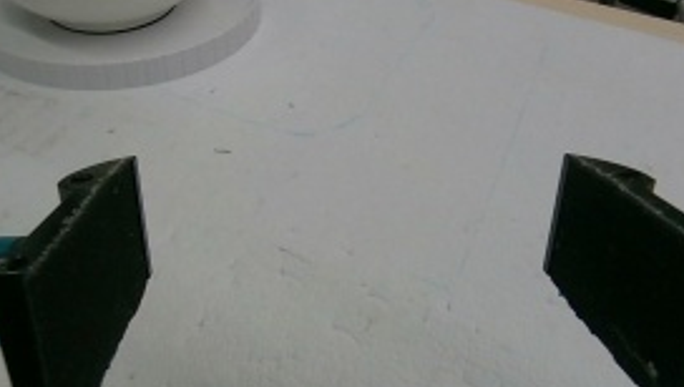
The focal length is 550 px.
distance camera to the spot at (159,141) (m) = 0.248
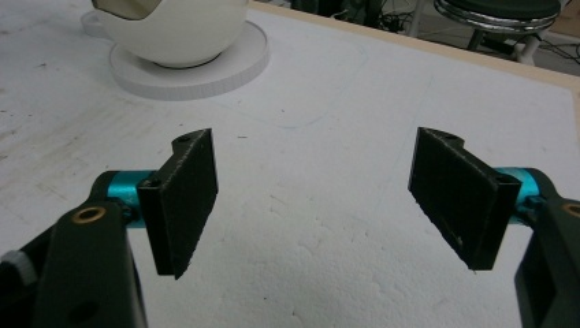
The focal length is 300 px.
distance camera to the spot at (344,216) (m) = 0.190
